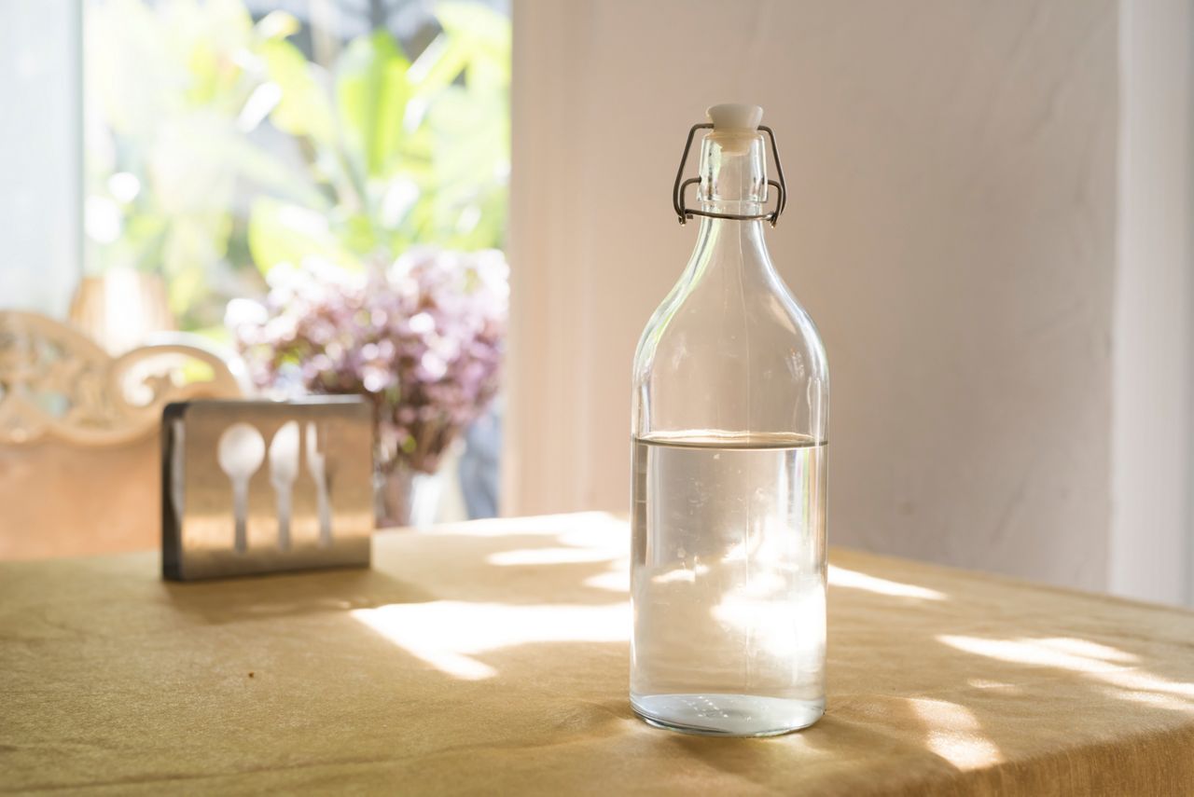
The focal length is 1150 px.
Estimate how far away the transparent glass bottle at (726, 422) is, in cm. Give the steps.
Edges: (730, 104), (726, 735)
Physical span: about 32.5 cm
Span in the image = sqrt((730 - 726)^2 + (735 - 104)^2) = 631 px
Depth = focal length * physical span / span in the image = 1150 * 32.5 / 631 = 59.2 cm
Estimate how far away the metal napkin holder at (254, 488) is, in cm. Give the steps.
Edges: (161, 488), (373, 488)
Physical span: about 19.3 cm
Span in the image = 373 - 161 = 212 px
Depth = focal length * physical span / span in the image = 1150 * 19.3 / 212 = 104.7 cm
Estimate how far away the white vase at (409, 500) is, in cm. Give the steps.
Edges: (375, 497), (441, 497)
Physical span: about 16.9 cm
Span in the image = 441 - 375 = 66 px
Depth = focal length * physical span / span in the image = 1150 * 16.9 / 66 = 294.5 cm
